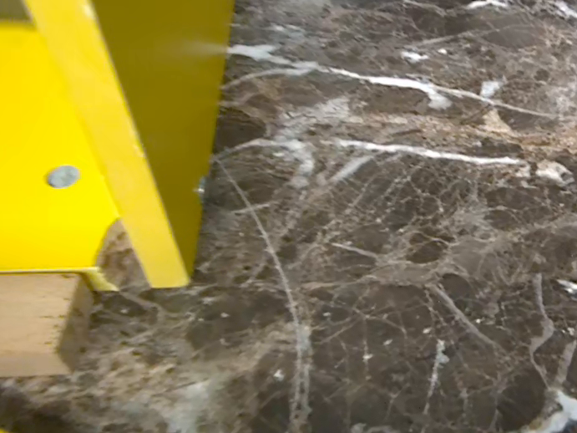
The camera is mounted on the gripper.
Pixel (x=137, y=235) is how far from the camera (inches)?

7.4 inches

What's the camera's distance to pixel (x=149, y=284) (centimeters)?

20.7 centimeters

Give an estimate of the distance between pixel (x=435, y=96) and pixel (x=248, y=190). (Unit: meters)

0.098 meters

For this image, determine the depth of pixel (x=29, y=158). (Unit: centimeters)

23.3 centimeters

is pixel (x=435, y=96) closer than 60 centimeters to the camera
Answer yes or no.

yes

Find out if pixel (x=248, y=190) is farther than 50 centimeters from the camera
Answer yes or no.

no

